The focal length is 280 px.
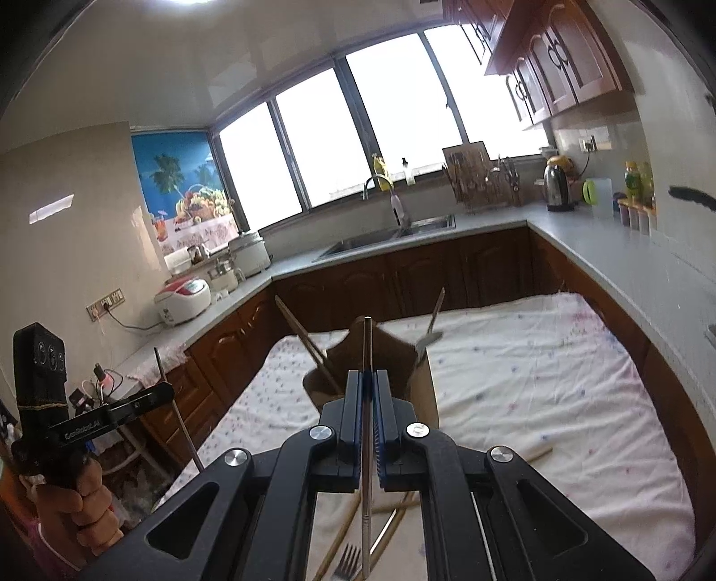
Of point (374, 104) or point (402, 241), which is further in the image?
point (374, 104)

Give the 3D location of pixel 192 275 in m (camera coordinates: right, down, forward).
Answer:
(-1.094, -0.195, 1.511)

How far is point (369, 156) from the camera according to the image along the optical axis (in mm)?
1780

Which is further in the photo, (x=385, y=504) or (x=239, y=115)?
(x=239, y=115)

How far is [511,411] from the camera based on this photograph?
332mm

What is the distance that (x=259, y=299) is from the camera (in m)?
1.48

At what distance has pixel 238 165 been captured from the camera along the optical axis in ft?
6.82

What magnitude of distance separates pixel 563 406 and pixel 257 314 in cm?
144.8

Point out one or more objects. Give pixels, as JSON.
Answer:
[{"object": "metal spoon", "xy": [428, 338]}]

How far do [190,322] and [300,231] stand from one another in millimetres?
1154

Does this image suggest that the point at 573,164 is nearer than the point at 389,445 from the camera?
No

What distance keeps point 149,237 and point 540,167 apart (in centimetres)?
251.5

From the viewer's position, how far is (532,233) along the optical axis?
1011mm

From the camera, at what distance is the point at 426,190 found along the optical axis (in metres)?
1.66

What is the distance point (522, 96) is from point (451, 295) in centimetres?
124.3

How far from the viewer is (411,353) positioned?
0.32 meters

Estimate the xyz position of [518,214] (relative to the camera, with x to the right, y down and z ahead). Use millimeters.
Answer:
(767, -457, 1156)

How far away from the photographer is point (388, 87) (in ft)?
4.98
